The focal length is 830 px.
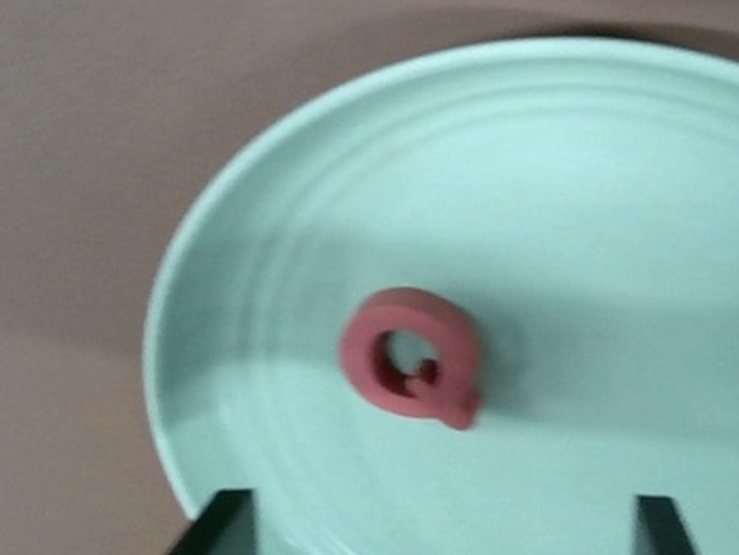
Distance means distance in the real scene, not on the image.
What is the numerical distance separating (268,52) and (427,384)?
8.4cm

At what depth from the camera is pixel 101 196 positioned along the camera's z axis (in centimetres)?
21.4

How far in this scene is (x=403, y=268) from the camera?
19.4cm

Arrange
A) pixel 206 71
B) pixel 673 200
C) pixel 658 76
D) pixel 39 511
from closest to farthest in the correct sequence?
pixel 658 76
pixel 673 200
pixel 206 71
pixel 39 511

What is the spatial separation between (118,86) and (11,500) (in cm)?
15.7

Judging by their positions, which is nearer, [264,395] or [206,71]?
[206,71]

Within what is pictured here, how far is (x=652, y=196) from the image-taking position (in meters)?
0.17

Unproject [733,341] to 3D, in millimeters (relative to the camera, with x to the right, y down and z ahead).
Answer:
(81, 15, 176)

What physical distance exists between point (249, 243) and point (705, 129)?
0.10 meters

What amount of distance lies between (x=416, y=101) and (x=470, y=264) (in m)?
0.04

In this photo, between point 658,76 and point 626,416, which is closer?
point 658,76

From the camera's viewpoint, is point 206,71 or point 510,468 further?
point 510,468

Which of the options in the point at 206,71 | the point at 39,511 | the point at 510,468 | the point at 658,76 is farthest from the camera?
the point at 39,511

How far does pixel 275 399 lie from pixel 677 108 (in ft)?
0.42

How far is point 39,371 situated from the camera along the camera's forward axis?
0.831 feet

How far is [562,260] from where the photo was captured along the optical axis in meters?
0.18

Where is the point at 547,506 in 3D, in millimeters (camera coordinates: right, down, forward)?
(47, 61, 218)

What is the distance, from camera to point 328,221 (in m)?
0.19

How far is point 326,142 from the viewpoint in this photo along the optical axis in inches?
6.77

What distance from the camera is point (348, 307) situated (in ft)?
0.67

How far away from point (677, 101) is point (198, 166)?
0.11 metres

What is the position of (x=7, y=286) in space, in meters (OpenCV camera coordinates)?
(-0.096, 0.002, 0.240)

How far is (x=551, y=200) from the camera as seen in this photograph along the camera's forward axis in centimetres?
17.3
